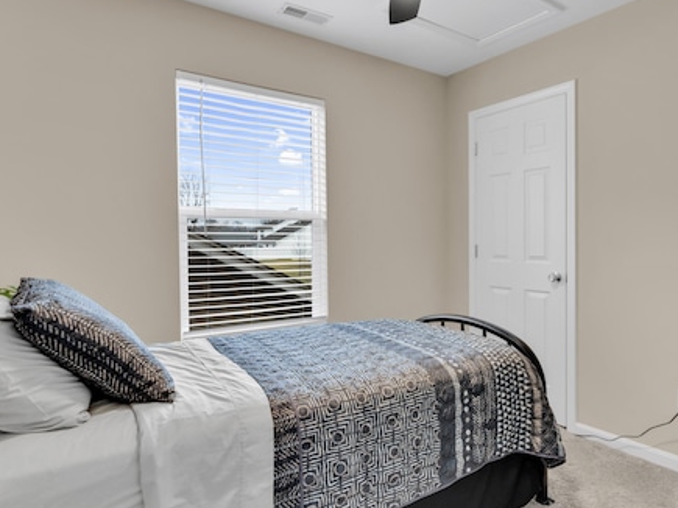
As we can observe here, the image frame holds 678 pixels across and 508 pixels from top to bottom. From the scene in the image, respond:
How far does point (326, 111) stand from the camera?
10.9 ft

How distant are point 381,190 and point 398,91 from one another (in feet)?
2.65

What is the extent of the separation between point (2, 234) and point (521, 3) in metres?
2.97

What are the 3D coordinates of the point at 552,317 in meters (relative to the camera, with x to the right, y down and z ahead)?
(1.43, 0.42, 3.07)

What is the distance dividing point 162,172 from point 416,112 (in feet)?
6.58

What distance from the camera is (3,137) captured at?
7.81ft

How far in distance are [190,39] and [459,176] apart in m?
2.17

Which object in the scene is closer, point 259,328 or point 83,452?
point 83,452

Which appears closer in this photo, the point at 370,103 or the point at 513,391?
the point at 513,391

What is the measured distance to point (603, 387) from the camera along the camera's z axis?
281 centimetres

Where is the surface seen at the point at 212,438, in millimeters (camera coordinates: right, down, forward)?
(-342, 509, 1372)

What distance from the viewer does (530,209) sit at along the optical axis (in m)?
3.19

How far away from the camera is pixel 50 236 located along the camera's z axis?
8.17ft

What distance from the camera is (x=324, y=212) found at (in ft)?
10.9

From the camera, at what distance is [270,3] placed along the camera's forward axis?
2.76 m

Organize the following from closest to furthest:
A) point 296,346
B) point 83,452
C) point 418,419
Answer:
point 83,452 < point 418,419 < point 296,346

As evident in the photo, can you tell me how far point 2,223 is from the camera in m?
2.39

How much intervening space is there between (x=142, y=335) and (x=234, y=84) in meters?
1.57

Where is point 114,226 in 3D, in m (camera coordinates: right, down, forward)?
(-1.18, -0.15, 2.65)

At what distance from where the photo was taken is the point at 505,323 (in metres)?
3.42

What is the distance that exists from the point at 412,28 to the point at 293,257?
5.59ft

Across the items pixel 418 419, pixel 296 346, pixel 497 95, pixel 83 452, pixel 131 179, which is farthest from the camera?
pixel 497 95

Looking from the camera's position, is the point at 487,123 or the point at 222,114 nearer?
the point at 222,114
